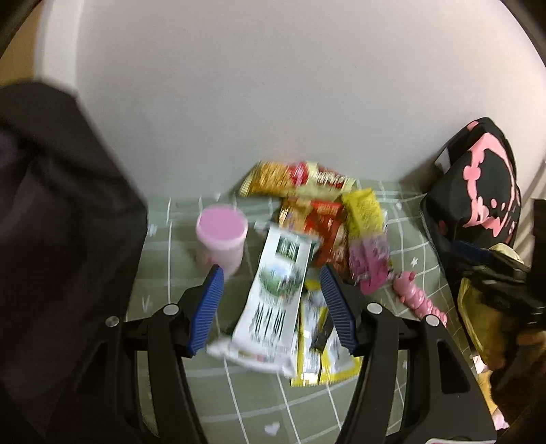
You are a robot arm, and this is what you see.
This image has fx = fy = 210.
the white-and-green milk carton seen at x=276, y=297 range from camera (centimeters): 18.7
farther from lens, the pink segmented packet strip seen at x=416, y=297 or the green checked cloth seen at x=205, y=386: pink segmented packet strip
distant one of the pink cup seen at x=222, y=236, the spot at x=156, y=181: spot at x=156, y=181
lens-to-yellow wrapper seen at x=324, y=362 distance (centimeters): 17.3
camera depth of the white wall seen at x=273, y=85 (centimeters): 18.7
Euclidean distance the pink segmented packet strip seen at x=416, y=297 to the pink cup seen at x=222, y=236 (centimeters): 28.4
